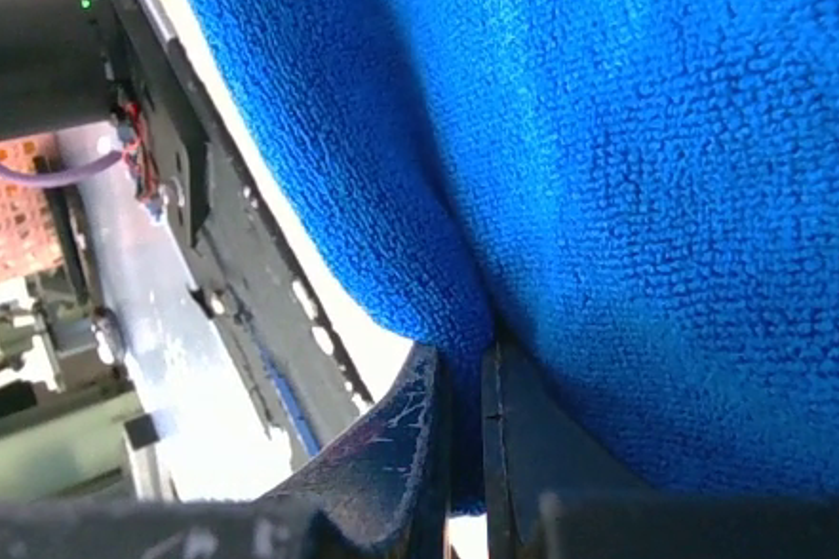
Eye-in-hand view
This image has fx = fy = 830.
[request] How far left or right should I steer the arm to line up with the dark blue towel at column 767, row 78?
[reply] 3 centimeters right or so.
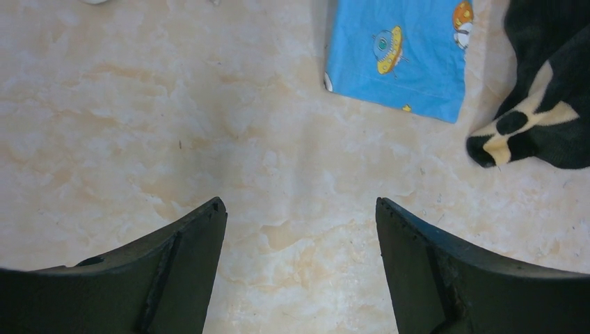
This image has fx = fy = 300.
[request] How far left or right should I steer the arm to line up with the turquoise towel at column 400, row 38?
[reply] 11 centimeters right or so.
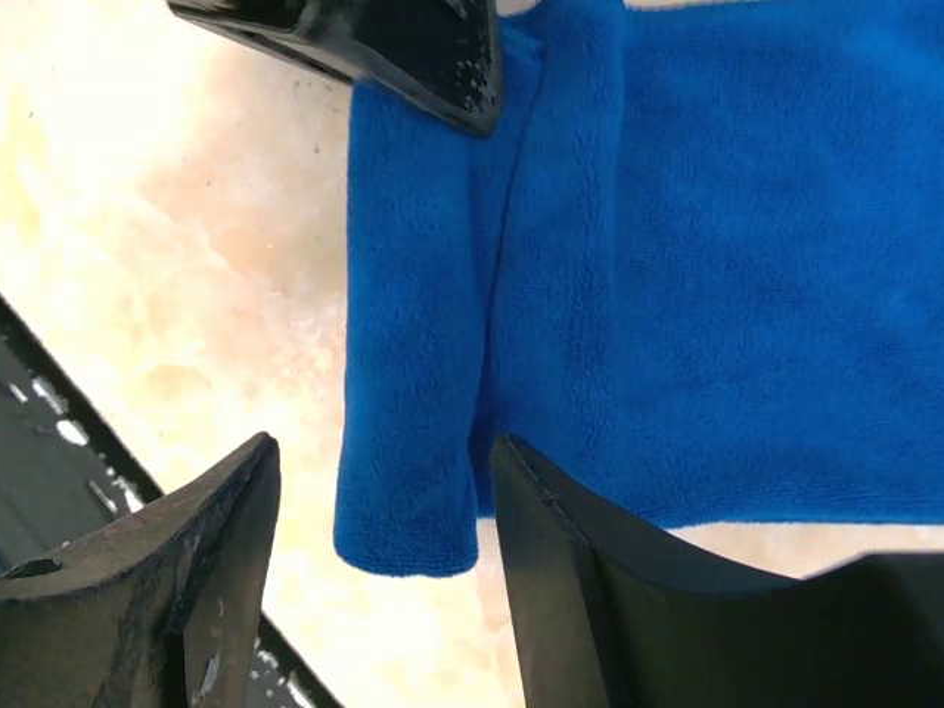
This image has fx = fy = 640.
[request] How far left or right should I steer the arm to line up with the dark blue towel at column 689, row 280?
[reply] 9 centimeters right or so.
